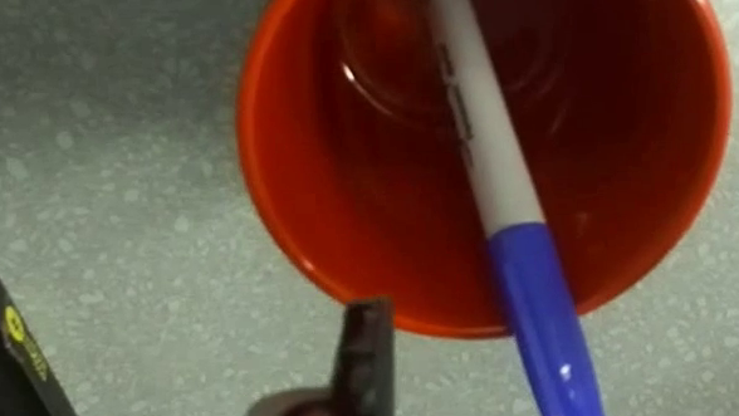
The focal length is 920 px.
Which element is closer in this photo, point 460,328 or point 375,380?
point 375,380

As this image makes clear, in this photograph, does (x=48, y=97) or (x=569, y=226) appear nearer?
(x=569, y=226)

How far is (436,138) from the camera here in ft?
0.796

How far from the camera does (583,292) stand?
18.5cm

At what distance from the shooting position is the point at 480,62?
0.195 m

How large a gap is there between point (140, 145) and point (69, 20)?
3.8 cm

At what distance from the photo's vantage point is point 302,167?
19.1 cm

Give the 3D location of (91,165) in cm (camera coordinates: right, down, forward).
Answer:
(-7.8, -1.2, 26.6)

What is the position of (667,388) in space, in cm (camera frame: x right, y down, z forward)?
(10.0, 6.1, 30.4)

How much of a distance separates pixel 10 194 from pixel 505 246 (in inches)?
6.30

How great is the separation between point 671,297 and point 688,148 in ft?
0.402

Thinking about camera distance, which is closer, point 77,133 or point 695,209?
point 695,209

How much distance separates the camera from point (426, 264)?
200mm

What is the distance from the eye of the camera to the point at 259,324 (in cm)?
29.2

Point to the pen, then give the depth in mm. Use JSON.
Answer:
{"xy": [508, 200], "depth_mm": 181}

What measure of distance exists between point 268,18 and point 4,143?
0.137 metres

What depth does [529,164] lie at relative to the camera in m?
0.222

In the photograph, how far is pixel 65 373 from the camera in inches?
11.88
